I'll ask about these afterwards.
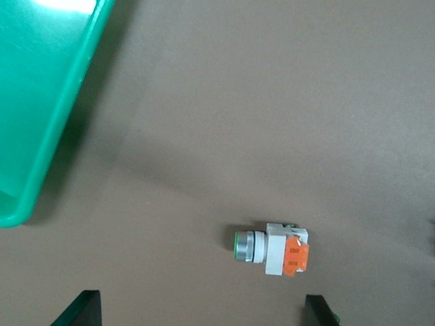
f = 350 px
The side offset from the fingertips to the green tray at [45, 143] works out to 135 mm left.
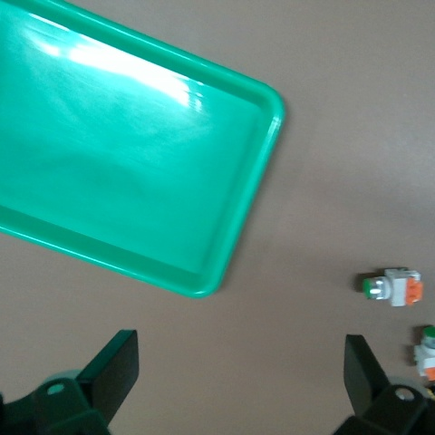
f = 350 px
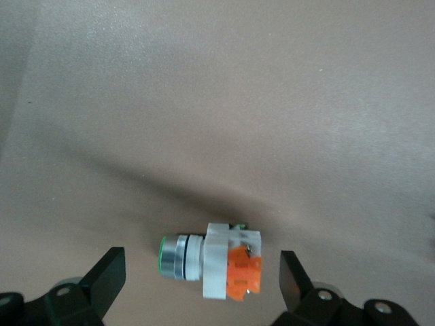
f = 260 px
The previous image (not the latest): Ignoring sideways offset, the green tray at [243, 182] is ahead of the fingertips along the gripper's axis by 231 mm.
